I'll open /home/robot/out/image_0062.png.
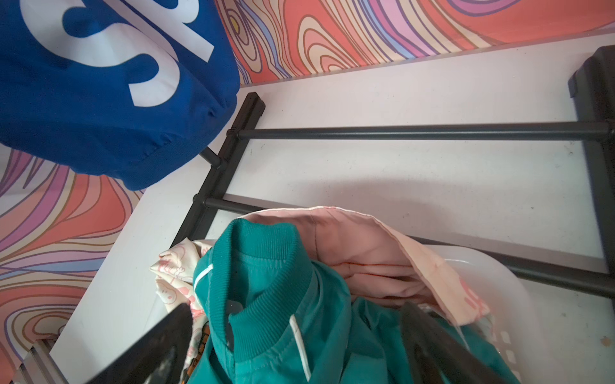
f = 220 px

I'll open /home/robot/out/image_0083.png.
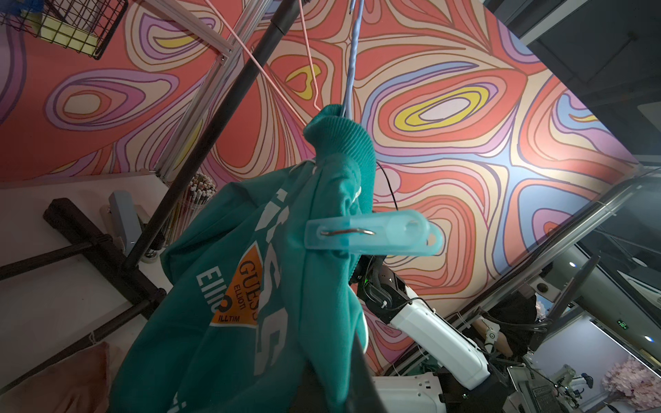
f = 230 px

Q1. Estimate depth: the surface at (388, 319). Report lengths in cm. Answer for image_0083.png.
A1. 39.8

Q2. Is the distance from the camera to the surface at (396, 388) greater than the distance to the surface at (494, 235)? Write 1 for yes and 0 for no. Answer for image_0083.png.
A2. 0

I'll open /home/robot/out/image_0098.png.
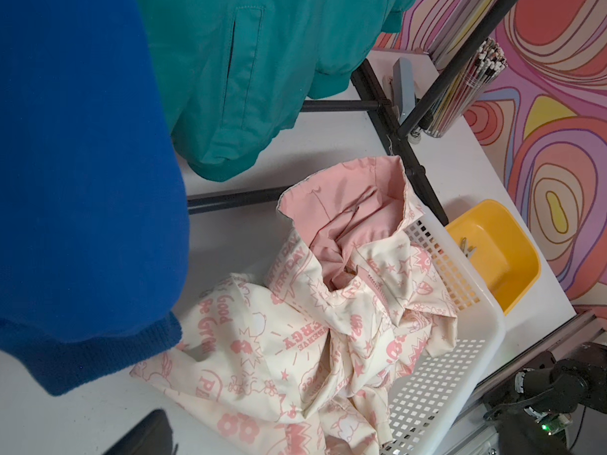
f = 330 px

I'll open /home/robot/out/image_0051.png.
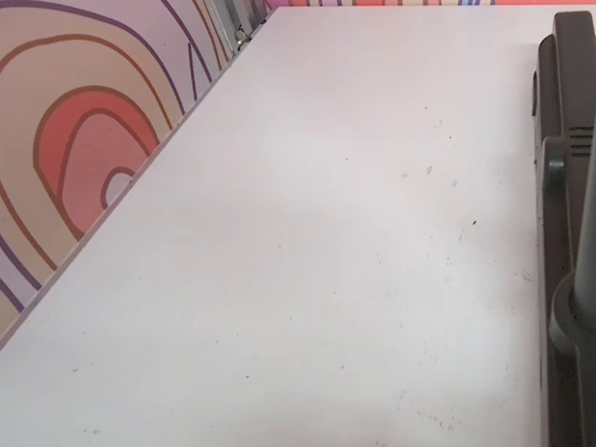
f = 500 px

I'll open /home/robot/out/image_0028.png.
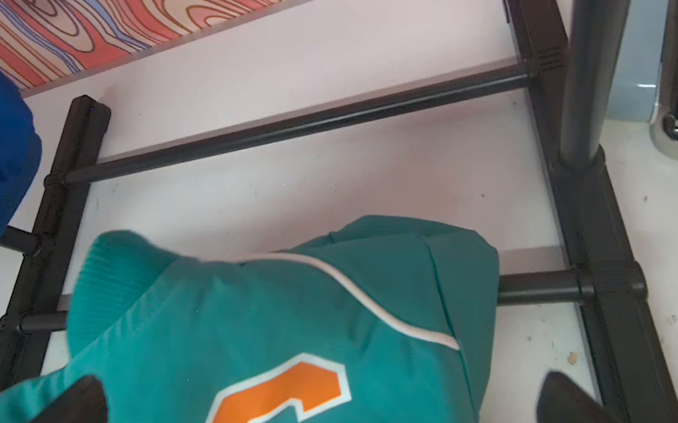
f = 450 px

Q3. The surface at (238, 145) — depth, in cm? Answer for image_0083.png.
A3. 75.2

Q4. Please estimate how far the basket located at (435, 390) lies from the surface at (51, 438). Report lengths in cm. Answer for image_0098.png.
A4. 41.7

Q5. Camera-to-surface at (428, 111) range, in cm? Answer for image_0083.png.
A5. 62.7

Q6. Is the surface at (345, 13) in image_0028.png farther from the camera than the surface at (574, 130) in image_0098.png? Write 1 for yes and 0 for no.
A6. 0

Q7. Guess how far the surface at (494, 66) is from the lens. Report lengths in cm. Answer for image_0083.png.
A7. 58.2

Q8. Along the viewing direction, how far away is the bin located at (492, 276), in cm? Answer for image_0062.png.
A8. 15.7

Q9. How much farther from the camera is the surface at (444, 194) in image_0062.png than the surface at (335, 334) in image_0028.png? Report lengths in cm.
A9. 10.0

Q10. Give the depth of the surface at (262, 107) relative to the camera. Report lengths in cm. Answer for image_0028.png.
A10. 49.9

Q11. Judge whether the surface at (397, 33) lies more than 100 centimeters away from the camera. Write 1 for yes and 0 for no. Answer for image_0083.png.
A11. 0

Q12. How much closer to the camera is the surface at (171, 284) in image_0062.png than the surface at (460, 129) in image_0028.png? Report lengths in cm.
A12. 14.1

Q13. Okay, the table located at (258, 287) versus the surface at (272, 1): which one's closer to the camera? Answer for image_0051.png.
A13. table located at (258, 287)

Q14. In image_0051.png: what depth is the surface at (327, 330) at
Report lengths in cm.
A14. 21.0

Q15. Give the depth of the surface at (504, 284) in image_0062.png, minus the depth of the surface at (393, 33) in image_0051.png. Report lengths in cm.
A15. -22.0

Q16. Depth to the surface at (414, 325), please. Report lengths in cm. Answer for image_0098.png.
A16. 38.6

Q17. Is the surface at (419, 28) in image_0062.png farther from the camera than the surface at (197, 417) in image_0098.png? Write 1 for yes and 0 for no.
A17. 1

